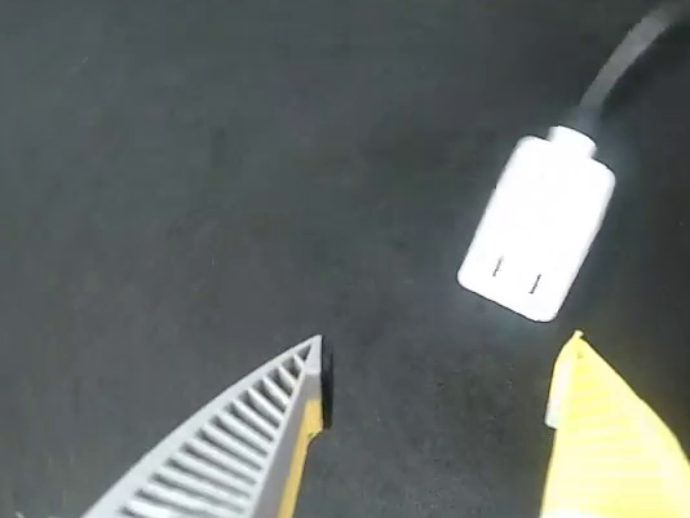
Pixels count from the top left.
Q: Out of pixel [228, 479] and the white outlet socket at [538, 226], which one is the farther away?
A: the white outlet socket at [538, 226]
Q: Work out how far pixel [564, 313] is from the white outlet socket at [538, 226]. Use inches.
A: about 1.3 in
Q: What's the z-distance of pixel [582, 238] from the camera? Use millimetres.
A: about 170 mm
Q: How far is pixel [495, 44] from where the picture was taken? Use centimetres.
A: about 18.8 cm
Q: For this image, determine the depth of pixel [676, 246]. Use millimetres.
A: about 181 mm
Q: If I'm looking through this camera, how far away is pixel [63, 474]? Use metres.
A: about 0.213 m
